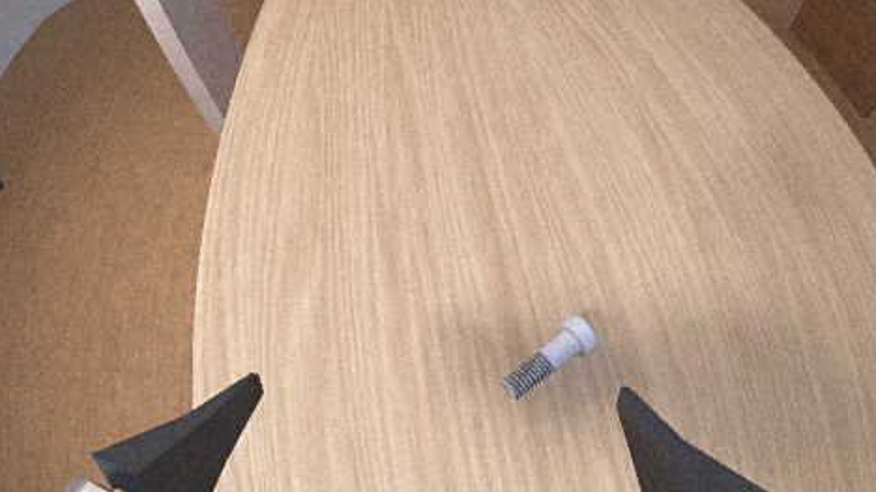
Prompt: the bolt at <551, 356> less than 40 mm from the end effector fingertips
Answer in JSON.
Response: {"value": false}

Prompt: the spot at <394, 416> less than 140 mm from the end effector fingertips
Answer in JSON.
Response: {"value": true}

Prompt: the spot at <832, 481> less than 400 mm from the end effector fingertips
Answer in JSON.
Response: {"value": true}

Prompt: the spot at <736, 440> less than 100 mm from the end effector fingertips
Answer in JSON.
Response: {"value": false}

